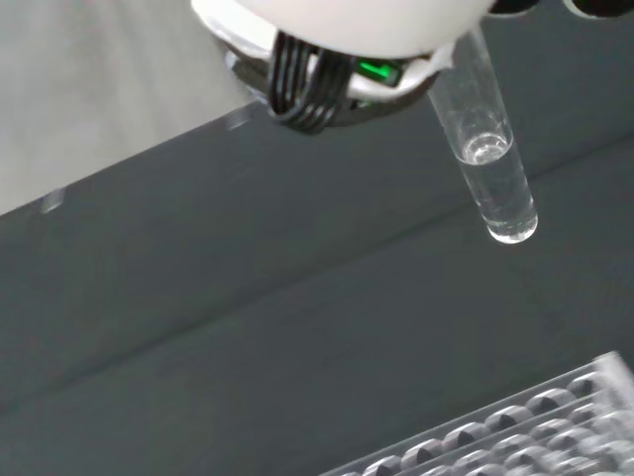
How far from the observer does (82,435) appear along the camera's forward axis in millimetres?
508

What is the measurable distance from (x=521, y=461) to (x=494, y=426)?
0.029 meters

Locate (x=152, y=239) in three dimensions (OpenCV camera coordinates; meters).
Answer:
(-0.182, 0.001, 0.660)

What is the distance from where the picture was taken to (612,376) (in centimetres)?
34.0

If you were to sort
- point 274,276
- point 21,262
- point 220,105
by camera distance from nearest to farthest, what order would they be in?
point 274,276
point 21,262
point 220,105

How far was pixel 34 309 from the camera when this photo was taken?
641 millimetres

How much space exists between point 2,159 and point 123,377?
2.386 ft

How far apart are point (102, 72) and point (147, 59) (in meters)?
0.114

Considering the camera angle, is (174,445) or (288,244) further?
(288,244)

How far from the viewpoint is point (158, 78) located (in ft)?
4.385

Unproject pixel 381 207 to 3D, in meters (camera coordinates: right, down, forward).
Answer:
(0.059, -0.030, 0.578)

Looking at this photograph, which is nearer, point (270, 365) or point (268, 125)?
point (270, 365)

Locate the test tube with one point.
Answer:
[486,149]

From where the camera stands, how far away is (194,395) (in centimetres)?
50.0

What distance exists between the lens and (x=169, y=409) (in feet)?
1.634

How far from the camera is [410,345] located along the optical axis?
0.465 meters

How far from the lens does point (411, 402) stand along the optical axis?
0.434m

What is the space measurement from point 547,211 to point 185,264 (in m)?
0.346
